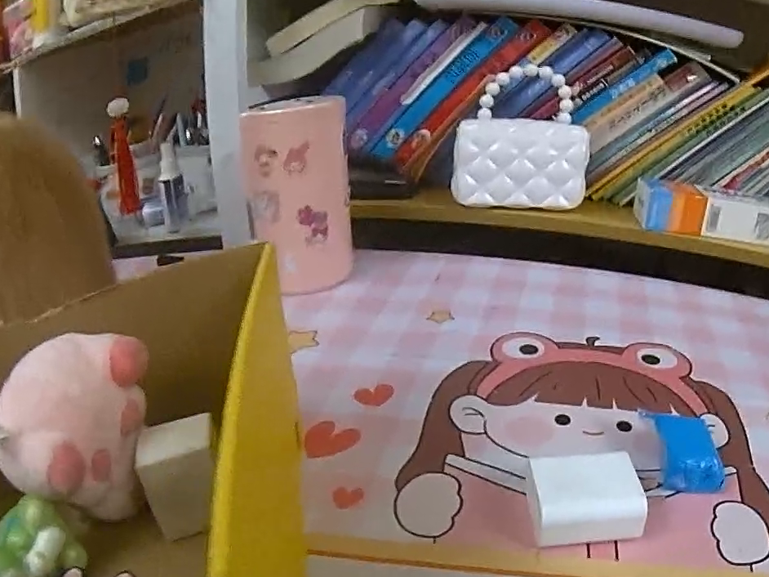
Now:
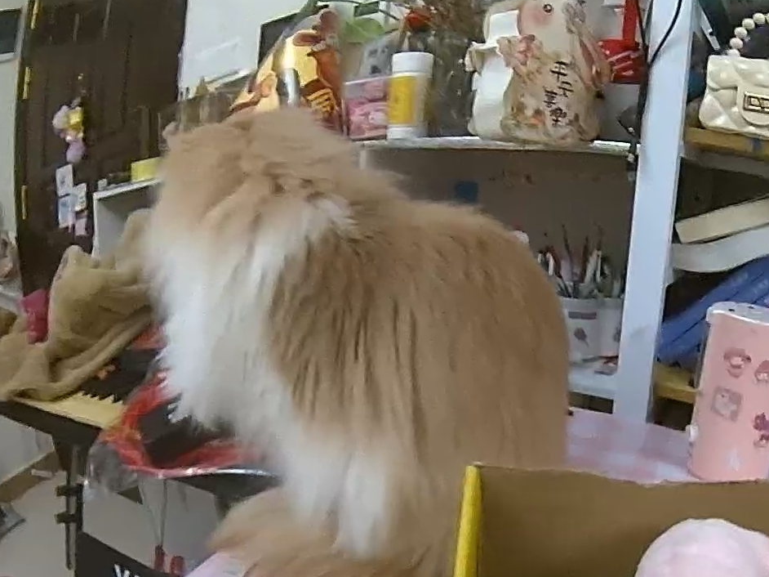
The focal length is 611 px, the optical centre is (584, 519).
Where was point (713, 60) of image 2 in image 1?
out of view
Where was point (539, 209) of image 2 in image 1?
[195, 67]
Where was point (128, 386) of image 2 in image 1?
out of view
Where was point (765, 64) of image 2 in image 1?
out of view
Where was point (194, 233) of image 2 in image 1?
out of view
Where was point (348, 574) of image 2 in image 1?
out of view
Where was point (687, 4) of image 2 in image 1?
out of view
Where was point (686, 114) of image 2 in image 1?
out of view
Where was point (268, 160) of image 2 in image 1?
out of view
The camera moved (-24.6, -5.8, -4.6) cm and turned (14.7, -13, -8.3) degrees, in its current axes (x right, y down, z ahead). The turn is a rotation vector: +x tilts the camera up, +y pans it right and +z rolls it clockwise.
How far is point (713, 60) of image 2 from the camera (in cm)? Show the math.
Match in image 1: out of view, so can't triangulate
Depth ≈ 47.3 cm
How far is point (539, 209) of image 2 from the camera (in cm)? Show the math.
Match in image 1: (195, 67)
Lens distortion: too large to triangulate
Depth ≈ 85.7 cm
